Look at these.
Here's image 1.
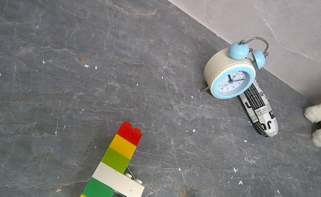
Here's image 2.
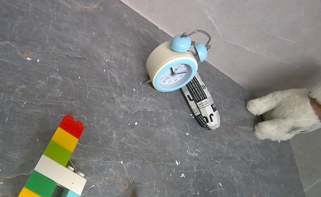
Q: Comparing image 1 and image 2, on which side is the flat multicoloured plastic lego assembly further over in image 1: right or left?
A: right
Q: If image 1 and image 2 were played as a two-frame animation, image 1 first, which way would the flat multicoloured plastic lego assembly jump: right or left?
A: left
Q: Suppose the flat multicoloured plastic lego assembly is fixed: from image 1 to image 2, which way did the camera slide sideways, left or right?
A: right
